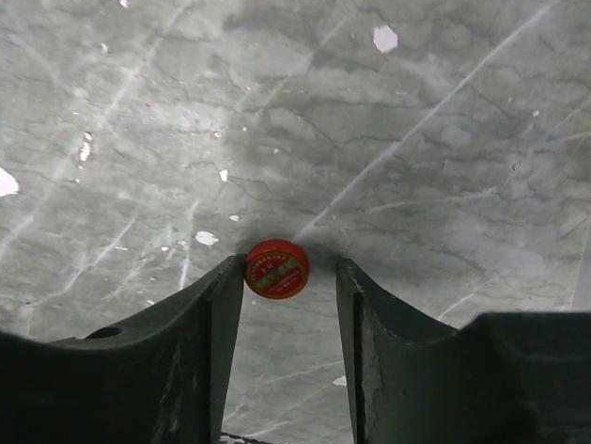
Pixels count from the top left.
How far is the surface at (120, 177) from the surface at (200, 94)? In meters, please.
About 0.04 m.
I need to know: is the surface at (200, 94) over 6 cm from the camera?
Yes.
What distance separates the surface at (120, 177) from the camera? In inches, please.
Close to 5 in.
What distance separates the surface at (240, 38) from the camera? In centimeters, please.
It's 11 cm away.
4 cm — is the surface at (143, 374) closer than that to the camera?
No.
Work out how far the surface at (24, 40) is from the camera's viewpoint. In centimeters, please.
Roughly 11 cm.
